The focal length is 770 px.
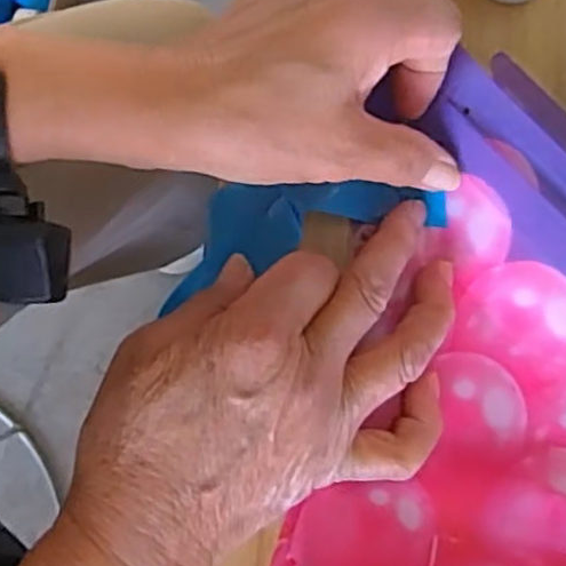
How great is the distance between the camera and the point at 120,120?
0.823 feet

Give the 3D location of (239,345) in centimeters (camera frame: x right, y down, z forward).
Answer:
(-1.4, 2.0, 25.1)

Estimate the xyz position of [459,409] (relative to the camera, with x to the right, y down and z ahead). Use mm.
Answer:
(69, 49, 303)

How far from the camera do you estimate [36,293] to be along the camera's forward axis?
0.269 m

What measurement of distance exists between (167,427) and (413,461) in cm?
9.2

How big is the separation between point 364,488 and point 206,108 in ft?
0.503

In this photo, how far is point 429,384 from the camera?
0.296 meters

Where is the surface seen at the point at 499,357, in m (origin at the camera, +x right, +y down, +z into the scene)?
(0.086, 0.030, 0.307)

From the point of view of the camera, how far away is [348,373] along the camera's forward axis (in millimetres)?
279

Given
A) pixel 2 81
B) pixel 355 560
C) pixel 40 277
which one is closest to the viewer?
pixel 2 81

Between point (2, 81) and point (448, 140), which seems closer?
point (2, 81)

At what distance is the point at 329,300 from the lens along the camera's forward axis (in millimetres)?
276

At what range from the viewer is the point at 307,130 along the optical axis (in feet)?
0.835

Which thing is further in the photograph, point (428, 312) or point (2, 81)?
point (428, 312)

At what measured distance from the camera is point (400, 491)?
0.297 metres

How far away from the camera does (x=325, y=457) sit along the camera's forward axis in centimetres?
27.6

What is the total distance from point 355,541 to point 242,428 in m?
0.077

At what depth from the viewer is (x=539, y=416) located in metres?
0.302

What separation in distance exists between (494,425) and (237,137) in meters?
0.150

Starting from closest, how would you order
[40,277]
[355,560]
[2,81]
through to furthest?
[2,81] < [40,277] < [355,560]

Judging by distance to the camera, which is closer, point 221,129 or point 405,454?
point 221,129

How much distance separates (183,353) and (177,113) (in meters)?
0.078

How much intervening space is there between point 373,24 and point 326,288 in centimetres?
9.2
